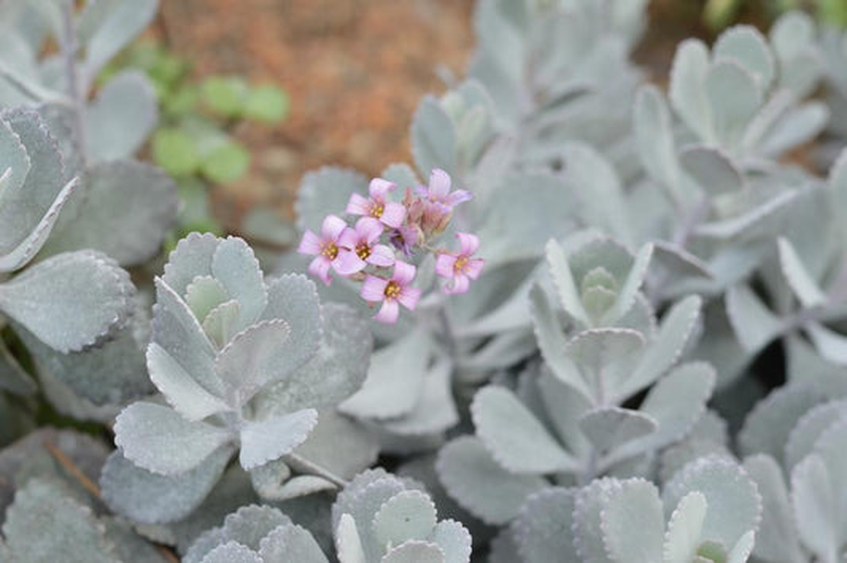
The camera sees the pink flower seen at column 329, row 250 at a depth of 42.4 cm.
Relative to the camera, the rosette of leaves seen at column 232, row 384 sits at a depth of 42.4 cm.
Measured across, the pink flower seen at column 329, row 250 comes to 1.3 cm.
The width of the fuzzy leaf seen at column 118, row 212 is 3.0 cm.
The rosette of leaves seen at column 232, row 384 is approximately 5.9 cm in width.
Edge to edge, the plant stem seen at column 315, row 469 spans 0.3 cm.
The real-world width of the pink flower cluster is close to 4.1 cm.
